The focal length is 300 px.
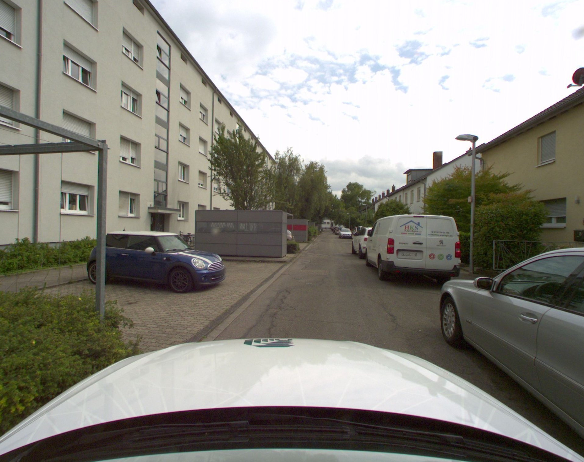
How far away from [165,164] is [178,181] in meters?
1.90

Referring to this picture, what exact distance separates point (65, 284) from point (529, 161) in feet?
59.5

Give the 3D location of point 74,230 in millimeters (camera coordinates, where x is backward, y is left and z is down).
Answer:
(-11749, 9257, -39)

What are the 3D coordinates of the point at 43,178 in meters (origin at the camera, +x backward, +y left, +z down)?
(-10.23, 9.31, -1.94)

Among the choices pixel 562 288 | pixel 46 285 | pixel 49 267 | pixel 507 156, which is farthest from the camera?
pixel 507 156

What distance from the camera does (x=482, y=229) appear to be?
381 inches

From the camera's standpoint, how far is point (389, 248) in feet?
27.4

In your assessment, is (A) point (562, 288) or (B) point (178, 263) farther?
(B) point (178, 263)

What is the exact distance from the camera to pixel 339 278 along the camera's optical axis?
9049 mm

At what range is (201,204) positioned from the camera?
25.0m

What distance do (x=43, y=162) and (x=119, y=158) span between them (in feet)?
15.9

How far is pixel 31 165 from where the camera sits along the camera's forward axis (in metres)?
9.78

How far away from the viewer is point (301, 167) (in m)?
45.8

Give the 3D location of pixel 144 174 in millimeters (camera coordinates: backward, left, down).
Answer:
(-16433, 8632, -3228)

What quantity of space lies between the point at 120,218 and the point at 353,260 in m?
11.8

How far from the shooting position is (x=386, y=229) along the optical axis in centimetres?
853

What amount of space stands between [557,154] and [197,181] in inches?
830

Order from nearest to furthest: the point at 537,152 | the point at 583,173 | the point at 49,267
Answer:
the point at 49,267, the point at 583,173, the point at 537,152

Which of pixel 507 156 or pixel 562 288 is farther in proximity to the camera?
pixel 507 156

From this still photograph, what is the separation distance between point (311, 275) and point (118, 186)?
36.7 ft

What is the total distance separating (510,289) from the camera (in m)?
3.25

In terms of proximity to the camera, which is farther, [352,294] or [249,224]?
[249,224]

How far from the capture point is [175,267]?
274 inches
